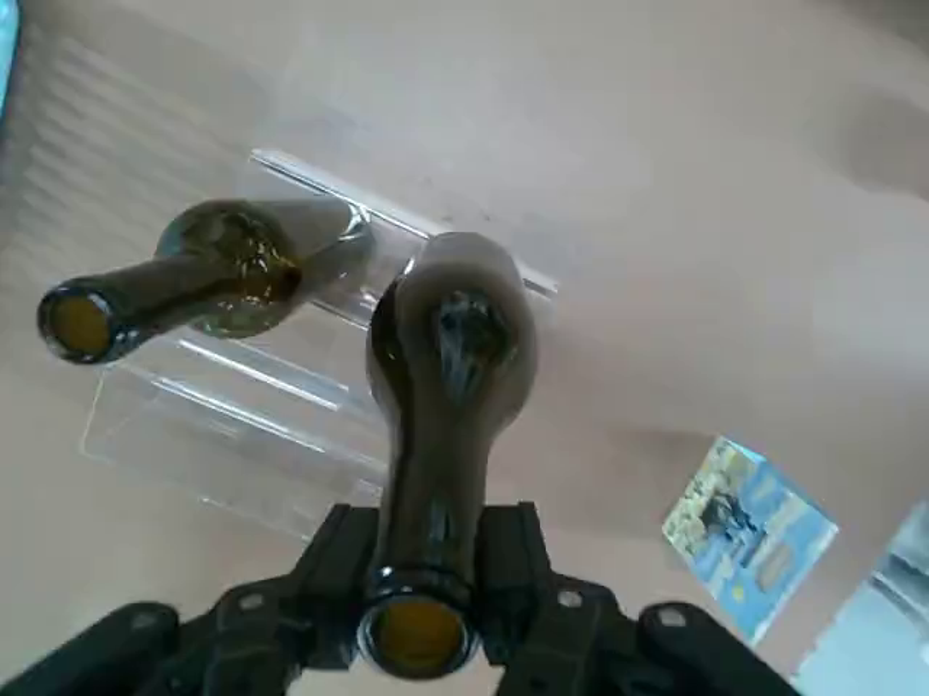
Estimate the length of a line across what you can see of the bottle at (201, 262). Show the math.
True span ≈ 6.3 cm
Opposite edges: (192, 207), (215, 336)
Span in the image = √((215 − 192)² + (336 − 207)²) = 131 px
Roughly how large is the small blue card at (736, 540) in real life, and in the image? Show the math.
True span ≈ 12.2 cm
Opposite edges: (704, 585), (783, 478)
Span in the image = √((783 − 704)² + (585 − 478)²) = 133 px
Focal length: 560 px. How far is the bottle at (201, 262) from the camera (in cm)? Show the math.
Depth = focal length × true span ÷ span in the image = 560 × 6.3 ÷ 131 = 26.9 cm
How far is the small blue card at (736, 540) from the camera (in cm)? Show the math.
Depth = focal length × true span ÷ span in the image = 560 × 12.2 ÷ 133 = 51.4 cm
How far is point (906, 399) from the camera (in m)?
0.566
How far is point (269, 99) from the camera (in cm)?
48.0
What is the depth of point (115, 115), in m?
0.479
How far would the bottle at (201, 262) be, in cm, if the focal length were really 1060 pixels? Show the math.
Depth = focal length × true span ÷ span in the image = 1060 × 6.3 ÷ 131 = 51.0 cm
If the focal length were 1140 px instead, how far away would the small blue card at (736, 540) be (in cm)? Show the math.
Depth = focal length × true span ÷ span in the image = 1140 × 12.2 ÷ 133 = 104.6 cm
